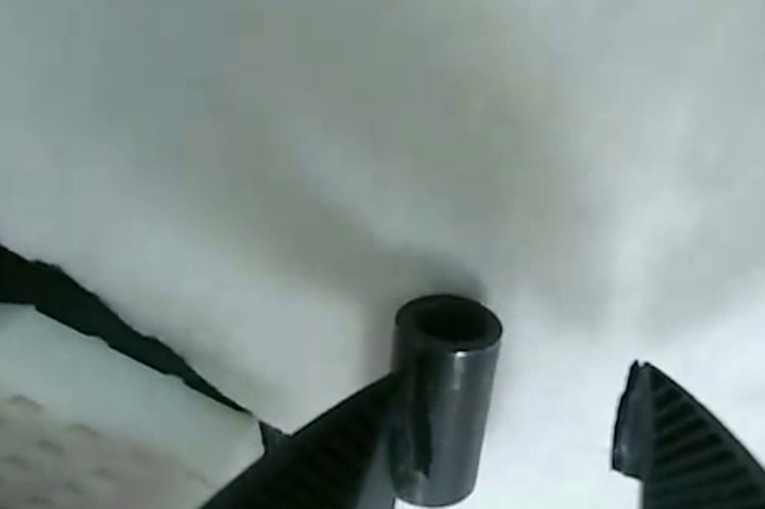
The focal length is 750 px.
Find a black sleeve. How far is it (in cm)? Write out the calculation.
Location: (449, 397)
Edges: (398, 397), (489, 406)
Apparent size = √((489 − 398)² + (406 − 397)²) = 91 px
True size ≈ 1.6 cm
Depth = focal length × true size / apparent size = 750 × 1.6 / 91 = 13.2 cm
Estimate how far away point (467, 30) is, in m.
0.108
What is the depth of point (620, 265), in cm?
12.4
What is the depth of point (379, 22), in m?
0.109
